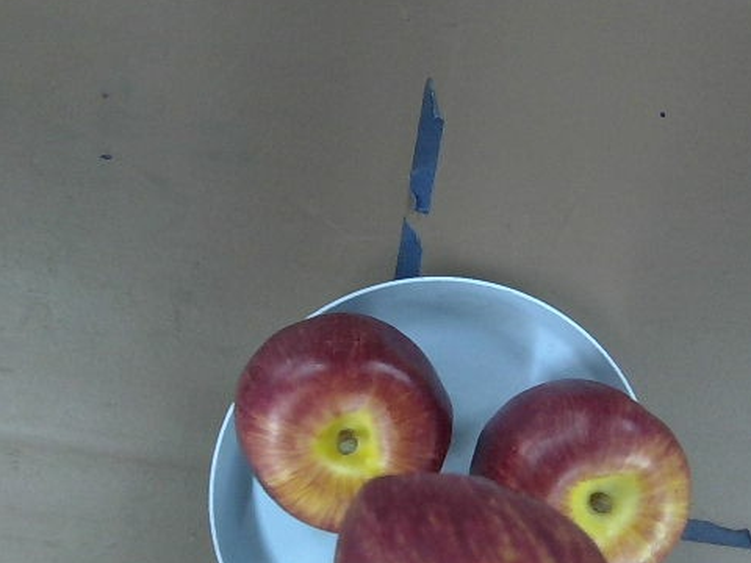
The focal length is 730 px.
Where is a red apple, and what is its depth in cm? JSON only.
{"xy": [576, 444], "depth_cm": 24.8}
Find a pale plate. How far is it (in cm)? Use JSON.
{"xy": [493, 340], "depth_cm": 30.7}
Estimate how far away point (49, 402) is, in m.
0.31
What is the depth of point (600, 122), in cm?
30.1
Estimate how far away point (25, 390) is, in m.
0.30
